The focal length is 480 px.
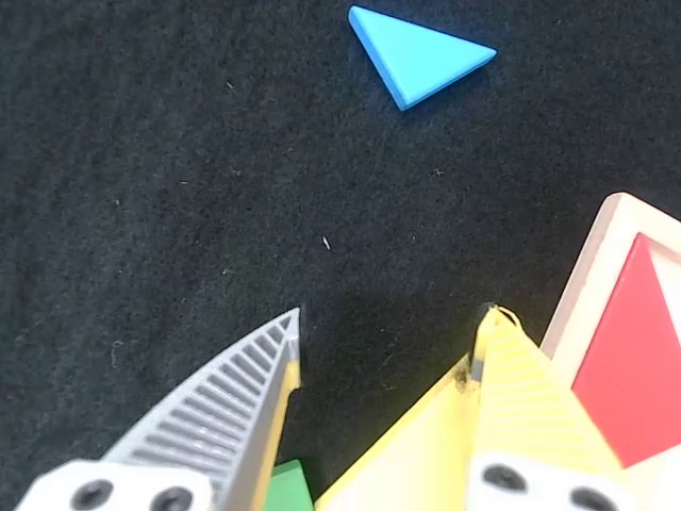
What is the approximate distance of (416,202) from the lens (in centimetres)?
15.2

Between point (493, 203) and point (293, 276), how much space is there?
68mm

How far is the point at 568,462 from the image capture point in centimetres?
7.5

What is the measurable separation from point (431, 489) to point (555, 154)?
110 mm

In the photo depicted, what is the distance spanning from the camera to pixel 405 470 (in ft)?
0.444

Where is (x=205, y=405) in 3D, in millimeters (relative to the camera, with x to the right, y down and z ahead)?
(-24, 30, 95)

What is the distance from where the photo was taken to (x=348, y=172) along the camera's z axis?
15.0 centimetres

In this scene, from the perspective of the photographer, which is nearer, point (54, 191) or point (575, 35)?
point (54, 191)

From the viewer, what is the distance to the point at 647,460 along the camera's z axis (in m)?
0.150

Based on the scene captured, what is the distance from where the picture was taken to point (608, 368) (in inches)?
5.84

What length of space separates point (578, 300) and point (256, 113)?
0.376 feet

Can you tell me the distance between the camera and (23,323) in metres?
0.138

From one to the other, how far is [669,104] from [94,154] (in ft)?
0.613

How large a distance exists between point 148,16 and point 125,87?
0.90 inches

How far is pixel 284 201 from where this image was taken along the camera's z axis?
0.148m

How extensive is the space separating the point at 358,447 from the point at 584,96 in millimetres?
135

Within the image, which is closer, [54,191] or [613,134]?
[54,191]

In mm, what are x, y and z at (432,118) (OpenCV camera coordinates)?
(33, -42, 154)

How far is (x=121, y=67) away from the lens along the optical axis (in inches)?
5.66

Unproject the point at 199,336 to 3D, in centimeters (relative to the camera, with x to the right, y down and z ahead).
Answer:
(-3.8, 2.6, 14.3)
